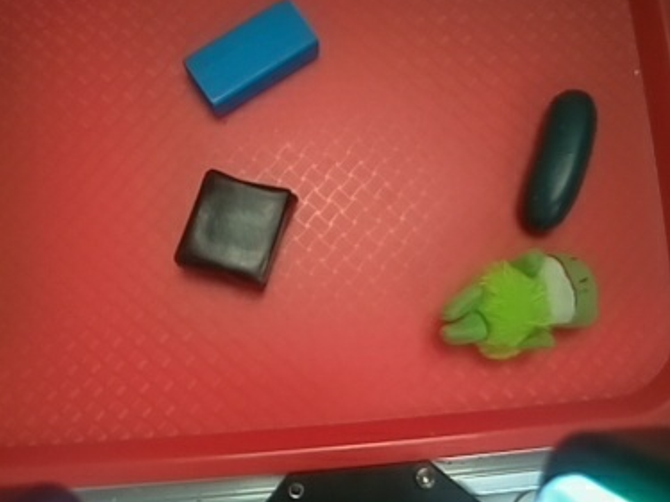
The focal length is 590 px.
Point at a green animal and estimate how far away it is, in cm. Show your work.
Pixel: (520, 306)
Opposite edges: (442, 335), (595, 279)
Apparent size = √((595 - 442)² + (335 - 279)²) = 163 px
Actual size ≈ 7.3 cm
Depth = focal length · actual size / apparent size = 590 · 7.3 / 163 = 26.4 cm
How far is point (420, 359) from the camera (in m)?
0.287
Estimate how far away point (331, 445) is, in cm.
26.6
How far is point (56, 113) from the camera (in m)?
0.289
